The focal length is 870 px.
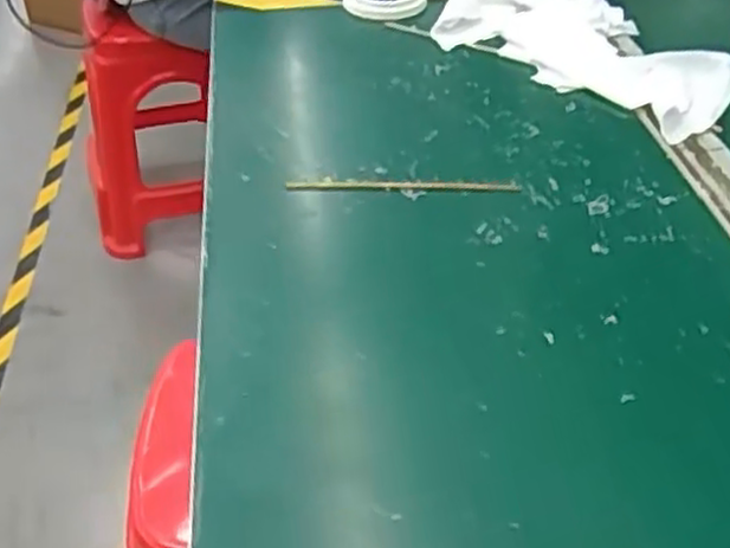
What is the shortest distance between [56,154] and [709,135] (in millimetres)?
1848

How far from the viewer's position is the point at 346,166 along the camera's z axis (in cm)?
57.3

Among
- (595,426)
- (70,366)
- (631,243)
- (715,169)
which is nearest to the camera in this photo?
(595,426)

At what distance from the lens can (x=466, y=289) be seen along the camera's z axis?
1.537ft

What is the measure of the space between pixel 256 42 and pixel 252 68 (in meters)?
0.060

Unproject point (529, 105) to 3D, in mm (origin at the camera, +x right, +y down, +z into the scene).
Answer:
(122, -125, 651)

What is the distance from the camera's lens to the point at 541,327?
44.7cm

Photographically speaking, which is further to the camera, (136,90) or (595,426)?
(136,90)

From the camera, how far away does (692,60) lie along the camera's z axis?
2.124ft

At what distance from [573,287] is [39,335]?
1.338m

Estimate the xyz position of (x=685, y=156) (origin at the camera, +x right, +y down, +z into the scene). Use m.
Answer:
(0.217, -0.079, 0.597)

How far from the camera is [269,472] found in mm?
375

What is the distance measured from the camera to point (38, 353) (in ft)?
5.166

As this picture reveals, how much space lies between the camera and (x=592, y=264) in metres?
0.493

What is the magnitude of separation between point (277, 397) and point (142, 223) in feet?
4.759

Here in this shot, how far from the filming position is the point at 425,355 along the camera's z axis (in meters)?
0.430

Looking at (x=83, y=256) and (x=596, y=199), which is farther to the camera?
(x=83, y=256)

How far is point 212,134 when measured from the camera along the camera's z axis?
0.630 m

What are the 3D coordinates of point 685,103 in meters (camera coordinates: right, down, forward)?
(0.230, -0.123, 0.632)

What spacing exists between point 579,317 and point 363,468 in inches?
5.81

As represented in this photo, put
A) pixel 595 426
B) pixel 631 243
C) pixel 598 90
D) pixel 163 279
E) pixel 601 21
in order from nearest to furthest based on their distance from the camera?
pixel 595 426, pixel 631 243, pixel 598 90, pixel 601 21, pixel 163 279

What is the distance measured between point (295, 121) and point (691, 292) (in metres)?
0.293

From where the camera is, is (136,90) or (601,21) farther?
(136,90)
